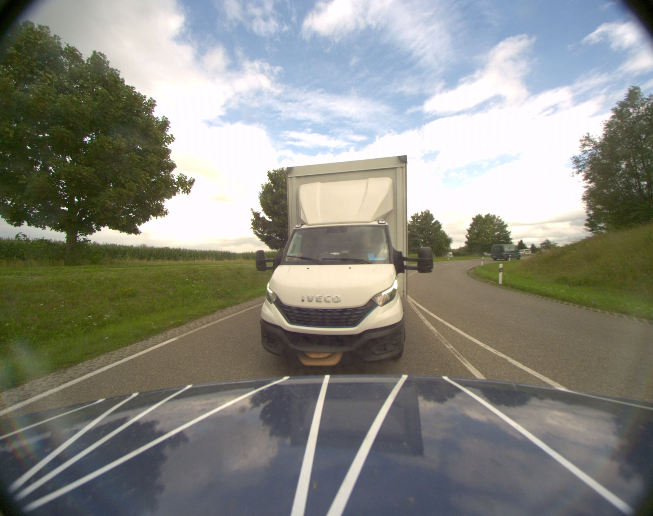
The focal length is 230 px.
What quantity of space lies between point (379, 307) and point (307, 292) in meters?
0.90

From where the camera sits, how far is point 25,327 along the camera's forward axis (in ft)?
15.5

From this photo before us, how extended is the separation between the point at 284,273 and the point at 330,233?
1.16m

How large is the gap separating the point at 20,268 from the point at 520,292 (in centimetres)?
2197

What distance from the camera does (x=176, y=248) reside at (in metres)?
29.2

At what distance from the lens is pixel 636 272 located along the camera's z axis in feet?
32.1

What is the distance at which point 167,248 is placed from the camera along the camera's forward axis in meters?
28.9

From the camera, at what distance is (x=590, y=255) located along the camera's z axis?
13382 mm

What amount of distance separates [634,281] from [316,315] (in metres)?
14.4

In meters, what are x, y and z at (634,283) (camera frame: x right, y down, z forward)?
(12.59, 0.93, 9.41)

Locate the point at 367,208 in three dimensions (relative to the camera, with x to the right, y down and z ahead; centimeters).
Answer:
(71, -94, 412)

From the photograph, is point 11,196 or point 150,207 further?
point 150,207

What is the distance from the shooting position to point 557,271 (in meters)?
14.1

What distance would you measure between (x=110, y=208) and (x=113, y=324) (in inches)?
274

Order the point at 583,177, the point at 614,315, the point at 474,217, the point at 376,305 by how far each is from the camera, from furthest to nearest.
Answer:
the point at 474,217
the point at 583,177
the point at 614,315
the point at 376,305

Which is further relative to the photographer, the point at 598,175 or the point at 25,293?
the point at 598,175

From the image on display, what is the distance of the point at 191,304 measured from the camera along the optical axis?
25.5 ft

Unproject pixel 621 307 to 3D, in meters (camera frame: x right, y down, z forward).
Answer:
(9.69, 1.53, 7.57)

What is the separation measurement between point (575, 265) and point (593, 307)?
878cm

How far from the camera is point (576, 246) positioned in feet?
56.3

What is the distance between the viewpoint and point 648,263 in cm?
984

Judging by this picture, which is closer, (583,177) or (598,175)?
(598,175)

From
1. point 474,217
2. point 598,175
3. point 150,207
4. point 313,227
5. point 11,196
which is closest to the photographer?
point 313,227
